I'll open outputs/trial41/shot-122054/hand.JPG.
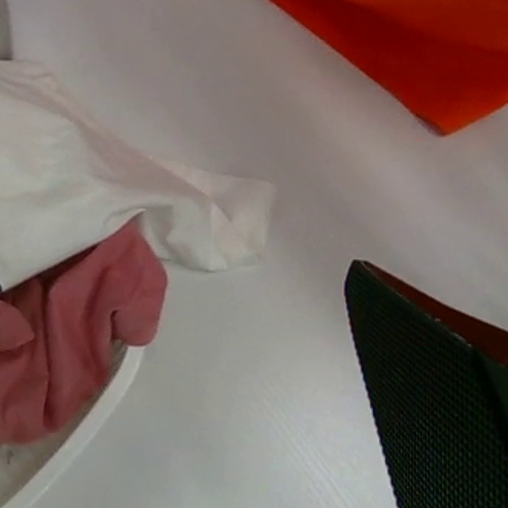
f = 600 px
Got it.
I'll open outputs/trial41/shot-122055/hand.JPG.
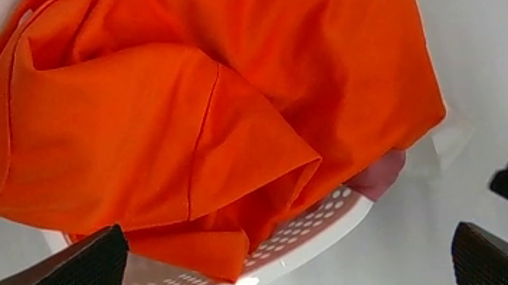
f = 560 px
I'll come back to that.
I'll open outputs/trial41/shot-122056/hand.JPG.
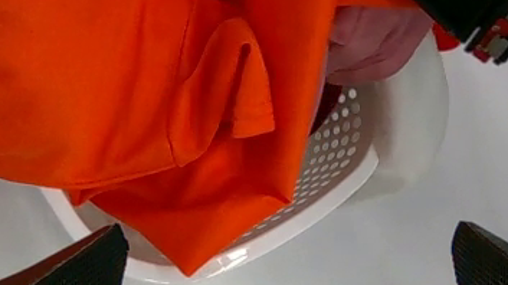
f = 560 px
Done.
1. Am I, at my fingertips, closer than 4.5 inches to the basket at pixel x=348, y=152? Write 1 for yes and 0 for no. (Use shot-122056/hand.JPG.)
0
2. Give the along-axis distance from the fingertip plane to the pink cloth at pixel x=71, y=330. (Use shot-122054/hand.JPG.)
Close to 4.7 inches.
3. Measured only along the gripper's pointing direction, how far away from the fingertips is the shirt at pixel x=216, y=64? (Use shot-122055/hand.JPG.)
7.3 inches in the pointing direction.
